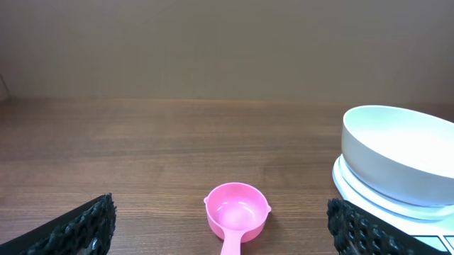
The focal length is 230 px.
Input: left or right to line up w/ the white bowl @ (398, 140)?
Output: Right
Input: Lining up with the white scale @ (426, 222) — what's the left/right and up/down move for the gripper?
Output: 236mm right, then 146mm down
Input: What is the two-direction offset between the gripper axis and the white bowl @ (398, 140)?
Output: 268mm right, then 103mm down
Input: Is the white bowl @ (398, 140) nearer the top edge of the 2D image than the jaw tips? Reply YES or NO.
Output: YES
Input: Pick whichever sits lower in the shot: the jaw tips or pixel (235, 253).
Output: Pixel (235, 253)
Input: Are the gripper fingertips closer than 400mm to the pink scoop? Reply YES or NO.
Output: YES
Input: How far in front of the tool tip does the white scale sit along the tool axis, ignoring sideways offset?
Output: 122mm
